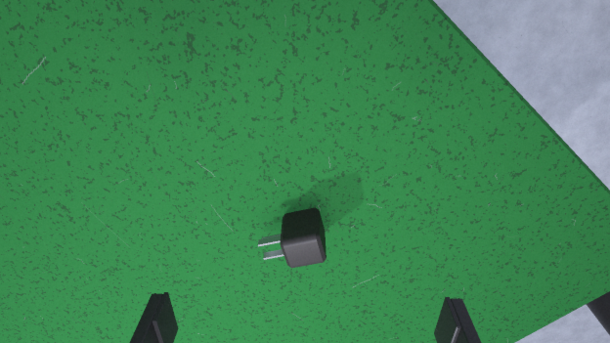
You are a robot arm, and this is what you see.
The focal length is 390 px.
[request] Along the approach axis only, how far from the fingertips to the plug?
[reply] 4.2 in more.
[request] I'd like the distance from the camera to point column 280, row 328.
[reply] Somewhere near 14.6 in.
[request] how far forward along the tool axis is point column 6, row 17 relative to the finger tips
[reply] Something like 5.5 in.
[request] quick check: point column 280, row 328 left or right of the tool tip
[reply] Pretty sure it's left.
[request] Please say whether point column 6, row 17 lies to the right of the robot's hand.
[reply] no
[request] Does the ray from the fingers go within 0.8 in of the plug?
[reply] no
